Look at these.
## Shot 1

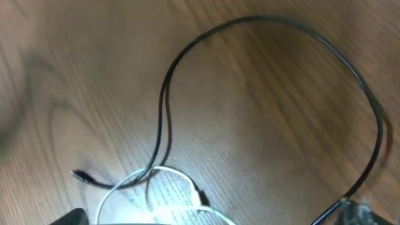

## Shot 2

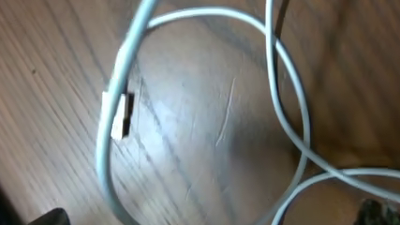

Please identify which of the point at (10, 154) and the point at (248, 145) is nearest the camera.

The point at (248, 145).

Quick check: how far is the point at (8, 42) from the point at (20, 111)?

4 cm.

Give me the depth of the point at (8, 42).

19 cm.

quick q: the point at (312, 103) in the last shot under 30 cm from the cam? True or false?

True.

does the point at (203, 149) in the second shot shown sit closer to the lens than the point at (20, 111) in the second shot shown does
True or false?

True.

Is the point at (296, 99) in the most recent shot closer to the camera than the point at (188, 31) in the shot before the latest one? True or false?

True.

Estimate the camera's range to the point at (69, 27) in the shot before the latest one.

46 cm.

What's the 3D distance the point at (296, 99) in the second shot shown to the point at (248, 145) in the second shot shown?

3 cm.

